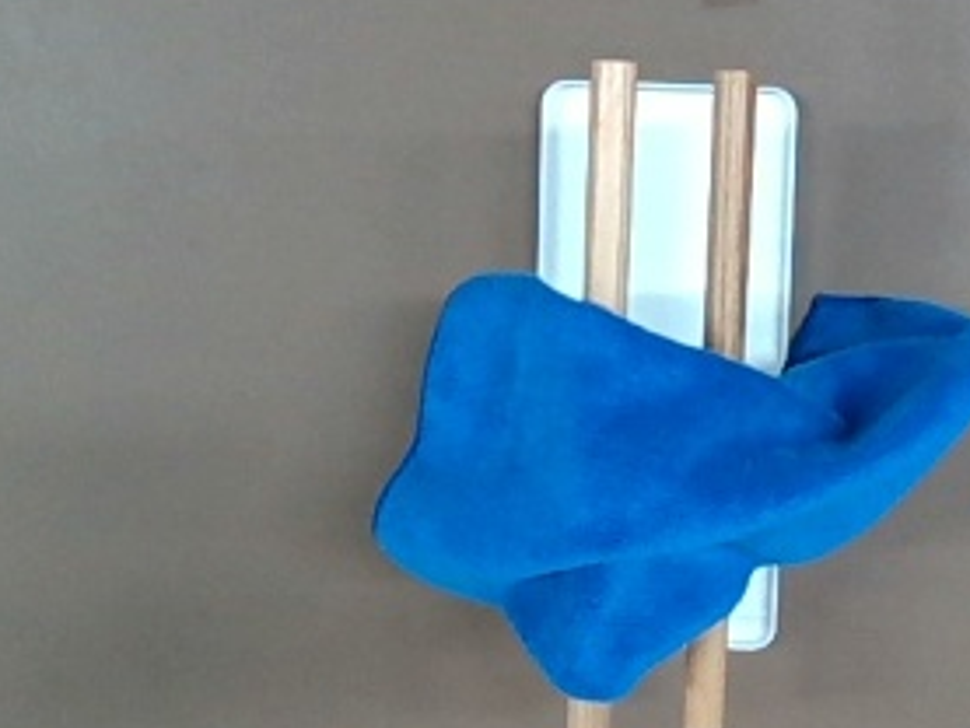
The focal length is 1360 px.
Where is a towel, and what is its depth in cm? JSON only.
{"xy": [597, 484], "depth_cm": 42.9}
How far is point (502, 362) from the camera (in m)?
0.461
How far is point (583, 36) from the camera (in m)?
0.565
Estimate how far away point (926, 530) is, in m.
0.592
